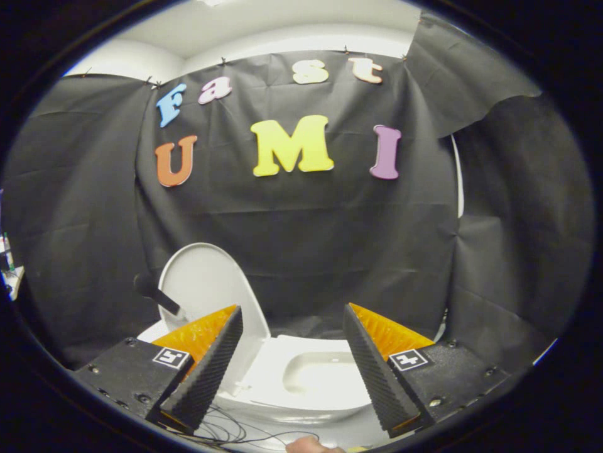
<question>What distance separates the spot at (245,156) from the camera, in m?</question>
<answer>0.996 m from the camera.</answer>
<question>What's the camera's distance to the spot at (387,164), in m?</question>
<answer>Maybe 0.886 m.</answer>
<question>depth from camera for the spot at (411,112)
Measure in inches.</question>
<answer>It's roughly 30.7 in from the lens.</answer>
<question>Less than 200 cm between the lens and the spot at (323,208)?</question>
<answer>yes</answer>
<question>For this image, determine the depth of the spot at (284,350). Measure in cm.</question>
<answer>Looks like 51.8 cm.</answer>
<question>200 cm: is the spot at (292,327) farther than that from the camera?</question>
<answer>no</answer>
